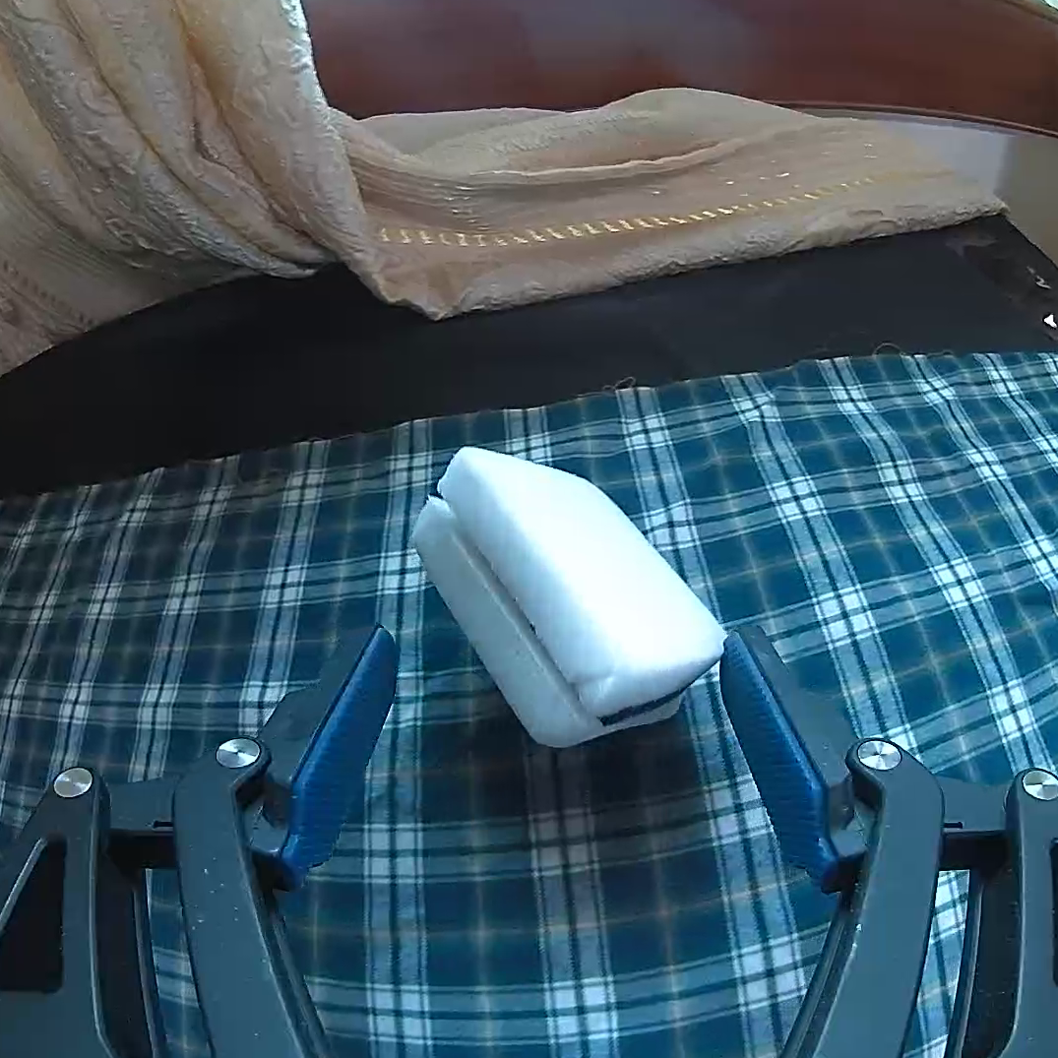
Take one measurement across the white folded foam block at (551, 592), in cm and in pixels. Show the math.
Actual size ≈ 3.9 cm
Edge pixels: (479, 655), (632, 523)
Size in pixels = √((632 − 479)² + (655 − 523)²) = 202 px
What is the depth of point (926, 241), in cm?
27.2
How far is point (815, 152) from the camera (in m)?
0.27
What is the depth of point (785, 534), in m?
0.16
